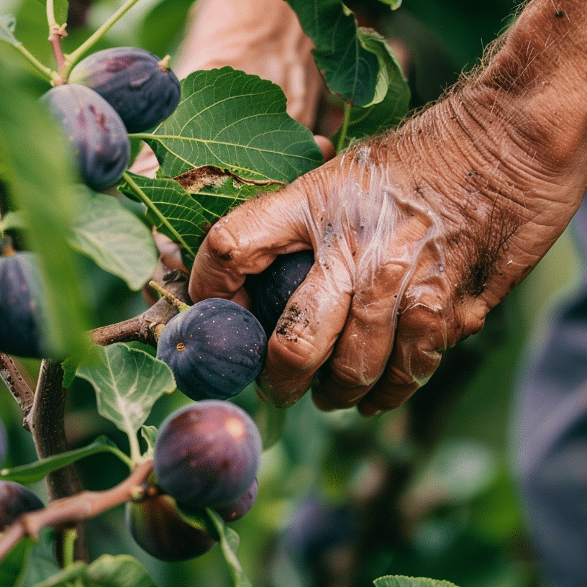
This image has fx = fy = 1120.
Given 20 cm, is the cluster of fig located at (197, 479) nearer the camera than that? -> No.
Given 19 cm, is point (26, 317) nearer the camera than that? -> No.
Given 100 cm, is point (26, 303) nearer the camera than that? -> Yes.
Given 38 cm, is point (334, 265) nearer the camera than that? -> No.
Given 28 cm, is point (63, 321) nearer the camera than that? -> No.
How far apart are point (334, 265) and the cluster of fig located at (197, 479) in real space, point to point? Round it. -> Approx. 26 cm.
